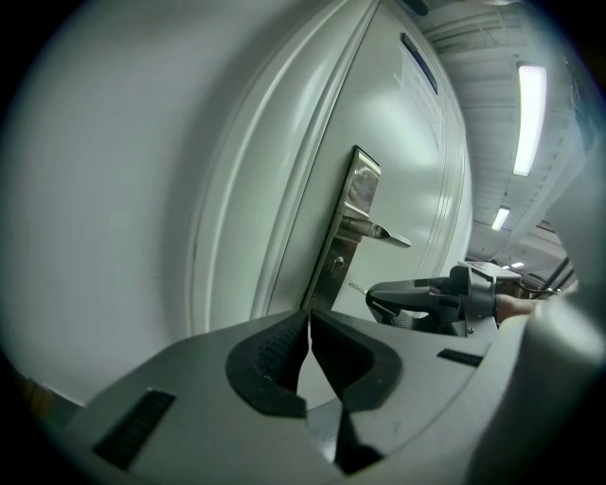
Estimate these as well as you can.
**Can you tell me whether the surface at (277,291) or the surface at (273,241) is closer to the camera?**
The surface at (273,241).

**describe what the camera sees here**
A fisheye wrist view shows a black-jawed gripper in front of a pale door with a metal lever handle and plate, with a second gripper off to the right and strip lights overhead.

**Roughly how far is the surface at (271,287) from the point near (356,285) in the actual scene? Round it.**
20 centimeters.

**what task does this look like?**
Probably opening or unlocking a door.

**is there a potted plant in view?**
No, there's no potted plant in view.

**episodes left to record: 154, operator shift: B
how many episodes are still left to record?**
There are 154 episodes left to record.

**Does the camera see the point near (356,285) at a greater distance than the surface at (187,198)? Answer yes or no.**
Yes.

